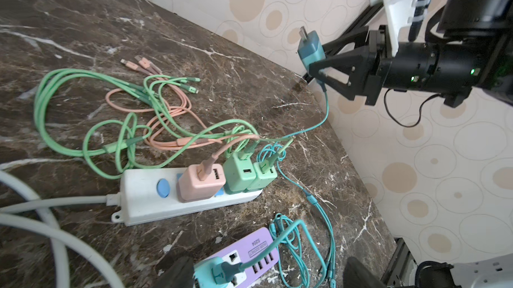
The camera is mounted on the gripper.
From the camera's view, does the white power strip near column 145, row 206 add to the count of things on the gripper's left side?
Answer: yes
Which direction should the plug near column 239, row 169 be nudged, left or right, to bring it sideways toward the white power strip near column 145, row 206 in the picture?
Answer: left
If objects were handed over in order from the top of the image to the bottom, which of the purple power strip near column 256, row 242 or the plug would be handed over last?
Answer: the purple power strip
